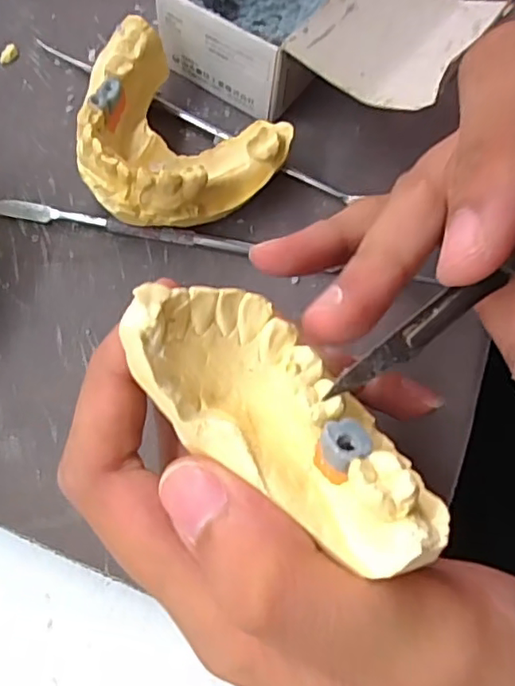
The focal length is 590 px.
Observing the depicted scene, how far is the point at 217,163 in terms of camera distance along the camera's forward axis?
0.201 m

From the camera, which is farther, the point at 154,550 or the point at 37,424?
the point at 37,424

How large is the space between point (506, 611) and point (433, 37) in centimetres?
16.8

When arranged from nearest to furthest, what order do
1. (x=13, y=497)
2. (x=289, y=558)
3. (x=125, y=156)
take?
(x=289, y=558), (x=13, y=497), (x=125, y=156)

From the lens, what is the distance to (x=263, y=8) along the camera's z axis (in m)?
0.230

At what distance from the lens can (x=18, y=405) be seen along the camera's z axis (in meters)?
0.176

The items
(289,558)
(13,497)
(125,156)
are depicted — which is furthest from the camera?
(125,156)

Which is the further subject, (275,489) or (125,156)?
(125,156)

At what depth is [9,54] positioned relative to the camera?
22.5 centimetres

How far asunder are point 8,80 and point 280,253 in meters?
0.157

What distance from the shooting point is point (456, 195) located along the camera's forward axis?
111 millimetres

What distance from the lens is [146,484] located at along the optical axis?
0.370ft

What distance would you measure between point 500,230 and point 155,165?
0.125 meters

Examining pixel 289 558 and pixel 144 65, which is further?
pixel 144 65

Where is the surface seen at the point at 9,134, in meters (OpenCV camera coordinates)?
(-0.095, -0.080, 0.213)

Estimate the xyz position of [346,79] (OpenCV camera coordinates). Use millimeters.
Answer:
(27, -83, 189)

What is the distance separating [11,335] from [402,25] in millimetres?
163

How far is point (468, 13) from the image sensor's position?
0.660ft

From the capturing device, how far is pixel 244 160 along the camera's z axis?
196 millimetres

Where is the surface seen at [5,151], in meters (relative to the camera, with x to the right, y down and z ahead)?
(-0.095, -0.072, 0.209)

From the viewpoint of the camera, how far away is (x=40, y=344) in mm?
183

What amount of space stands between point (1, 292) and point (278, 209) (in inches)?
3.94

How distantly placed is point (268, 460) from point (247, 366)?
0.71 inches
